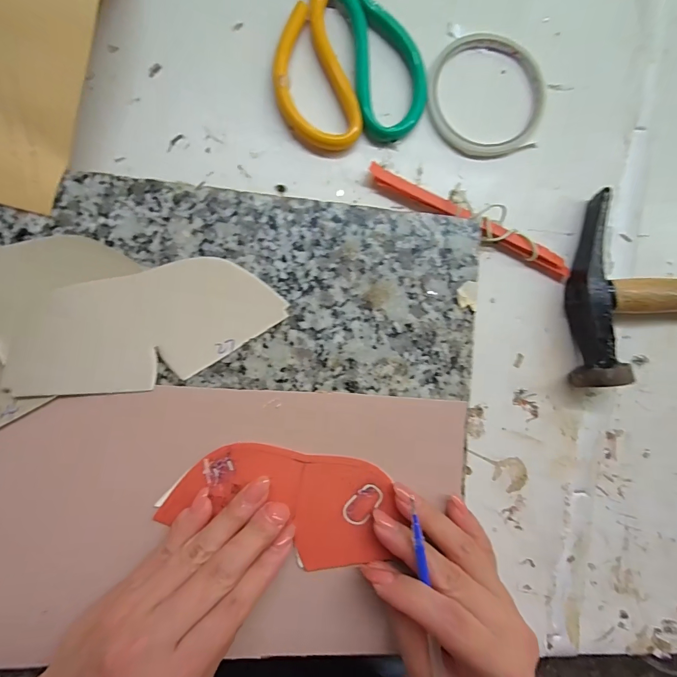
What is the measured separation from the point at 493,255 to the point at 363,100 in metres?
0.141

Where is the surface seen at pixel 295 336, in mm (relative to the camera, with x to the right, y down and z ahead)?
(-27, -1, 232)

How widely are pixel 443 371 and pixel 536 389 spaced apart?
0.282ft

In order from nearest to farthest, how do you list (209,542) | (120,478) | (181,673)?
(181,673), (209,542), (120,478)

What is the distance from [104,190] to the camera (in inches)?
8.69

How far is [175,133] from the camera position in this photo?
25.0cm

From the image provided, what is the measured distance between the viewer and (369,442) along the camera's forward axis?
0.238m

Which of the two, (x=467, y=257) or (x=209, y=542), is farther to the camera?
(x=467, y=257)

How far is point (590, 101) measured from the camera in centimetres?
28.6

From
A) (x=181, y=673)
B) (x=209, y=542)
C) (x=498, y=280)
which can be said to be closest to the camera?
(x=181, y=673)

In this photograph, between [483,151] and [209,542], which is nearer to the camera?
[209,542]

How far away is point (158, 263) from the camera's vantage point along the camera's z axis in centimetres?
22.4

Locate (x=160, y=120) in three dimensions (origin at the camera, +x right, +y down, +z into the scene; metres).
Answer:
(-0.117, -0.143, 0.249)

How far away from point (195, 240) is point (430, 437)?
18.9cm

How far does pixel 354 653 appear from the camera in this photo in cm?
23.1

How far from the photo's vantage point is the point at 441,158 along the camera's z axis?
27.3 centimetres

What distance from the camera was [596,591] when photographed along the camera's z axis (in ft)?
0.925

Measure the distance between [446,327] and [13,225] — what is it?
0.262 metres

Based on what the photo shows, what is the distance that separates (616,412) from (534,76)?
0.258 m

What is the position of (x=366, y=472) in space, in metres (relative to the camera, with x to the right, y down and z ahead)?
(0.017, 0.082, 0.233)

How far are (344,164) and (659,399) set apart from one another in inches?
11.67

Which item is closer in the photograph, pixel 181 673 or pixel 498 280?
pixel 181 673

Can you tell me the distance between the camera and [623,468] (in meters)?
0.287
